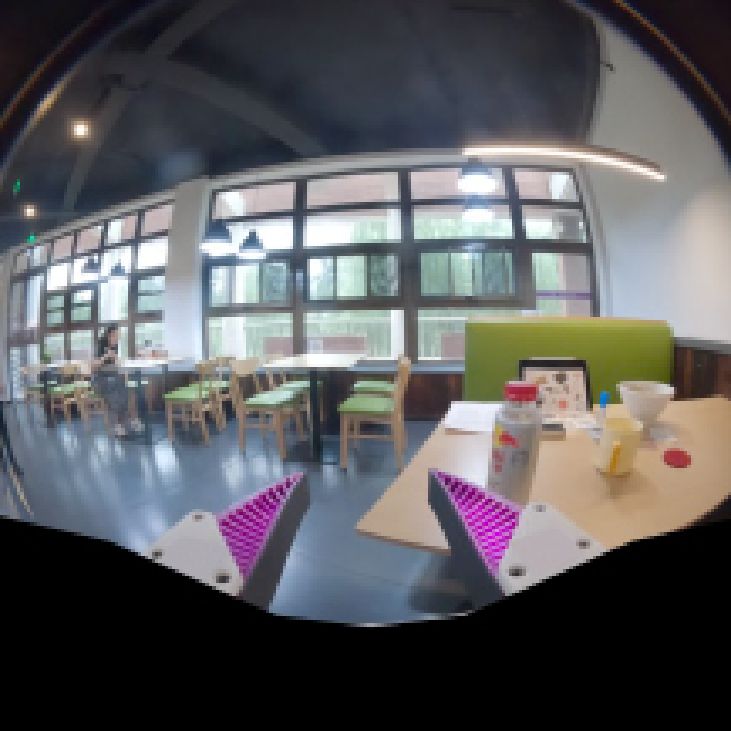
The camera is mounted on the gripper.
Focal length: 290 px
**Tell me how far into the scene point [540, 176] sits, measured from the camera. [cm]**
247 cm

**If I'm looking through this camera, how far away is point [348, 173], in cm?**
306 cm

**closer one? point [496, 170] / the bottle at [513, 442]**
The bottle at [513, 442]

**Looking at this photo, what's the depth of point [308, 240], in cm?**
329 cm

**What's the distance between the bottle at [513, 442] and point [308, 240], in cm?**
349 cm

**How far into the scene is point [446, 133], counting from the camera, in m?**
2.32 m

